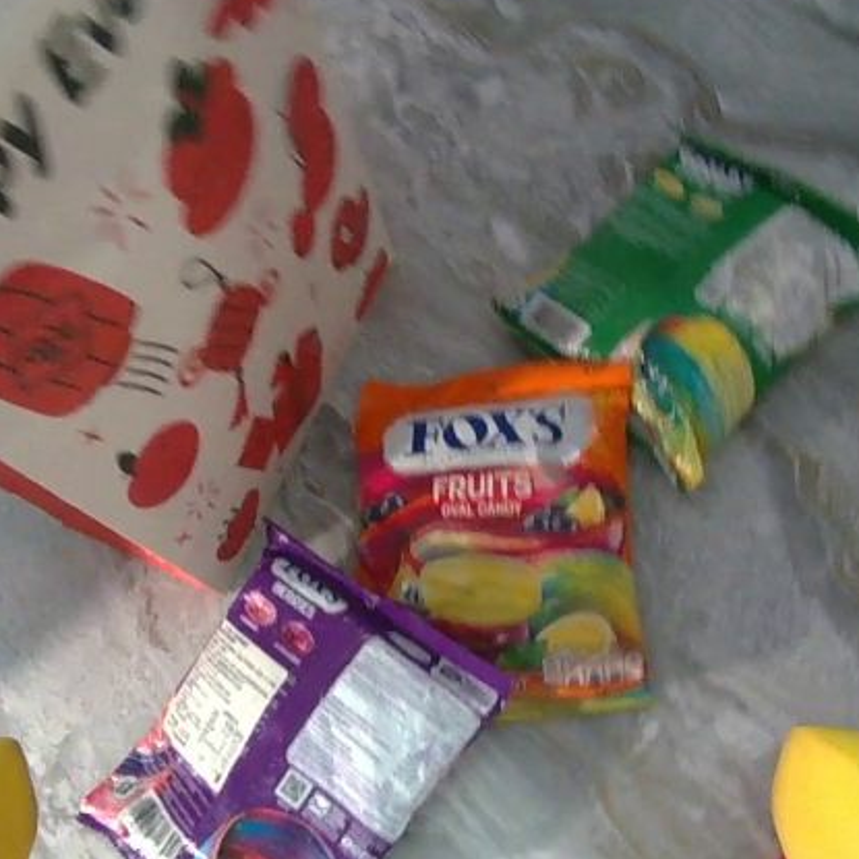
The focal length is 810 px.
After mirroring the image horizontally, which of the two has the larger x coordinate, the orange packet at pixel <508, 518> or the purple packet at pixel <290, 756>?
The purple packet

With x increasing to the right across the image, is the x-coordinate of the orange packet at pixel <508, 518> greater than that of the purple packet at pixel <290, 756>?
Yes

